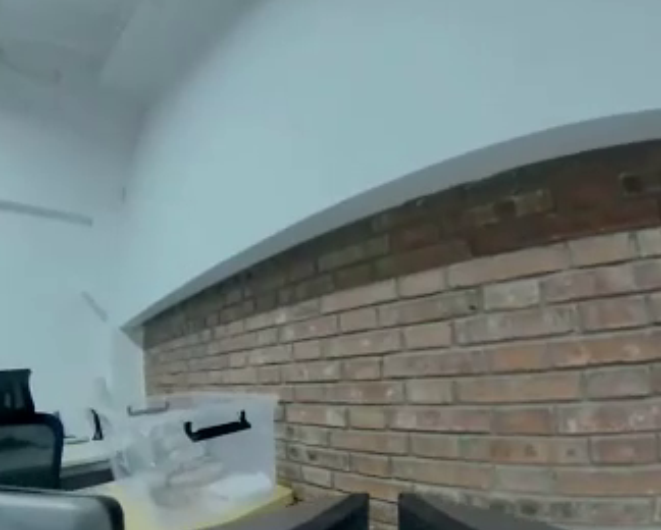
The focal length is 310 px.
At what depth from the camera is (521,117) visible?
1.471 ft

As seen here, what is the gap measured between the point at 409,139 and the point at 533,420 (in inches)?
22.68

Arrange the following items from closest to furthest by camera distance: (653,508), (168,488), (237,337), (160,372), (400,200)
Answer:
(653,508), (400,200), (168,488), (237,337), (160,372)

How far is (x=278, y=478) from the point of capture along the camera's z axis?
81.7 cm

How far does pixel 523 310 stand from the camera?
0.496 m

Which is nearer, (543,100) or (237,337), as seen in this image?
(543,100)

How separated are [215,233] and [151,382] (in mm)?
1223

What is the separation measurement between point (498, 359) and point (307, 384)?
520mm

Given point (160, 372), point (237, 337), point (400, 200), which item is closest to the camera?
point (400, 200)

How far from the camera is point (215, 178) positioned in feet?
3.632

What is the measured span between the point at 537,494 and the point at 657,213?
1.850 ft

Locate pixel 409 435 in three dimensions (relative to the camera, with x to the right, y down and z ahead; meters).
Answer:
(0.164, 0.362, 0.578)

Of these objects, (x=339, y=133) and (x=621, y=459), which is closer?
(x=621, y=459)

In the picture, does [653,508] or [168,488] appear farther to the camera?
[168,488]

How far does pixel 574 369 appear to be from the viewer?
407mm

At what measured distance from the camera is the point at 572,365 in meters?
0.411

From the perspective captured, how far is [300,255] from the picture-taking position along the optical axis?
932mm

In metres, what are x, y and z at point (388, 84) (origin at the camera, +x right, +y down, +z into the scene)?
(0.113, -0.398, 0.658)

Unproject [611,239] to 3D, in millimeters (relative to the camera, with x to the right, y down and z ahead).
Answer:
(480, -76, 422)

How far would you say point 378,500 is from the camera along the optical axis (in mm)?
580

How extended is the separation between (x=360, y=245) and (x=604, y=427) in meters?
0.662

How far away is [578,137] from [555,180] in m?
0.114

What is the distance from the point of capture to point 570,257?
464 mm
